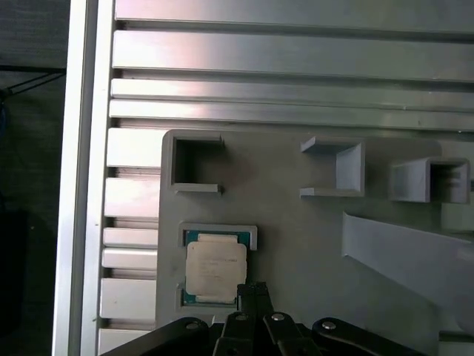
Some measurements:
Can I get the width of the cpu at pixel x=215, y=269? 1.7 inches.
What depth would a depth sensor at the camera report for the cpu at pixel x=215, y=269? 8.2 inches.
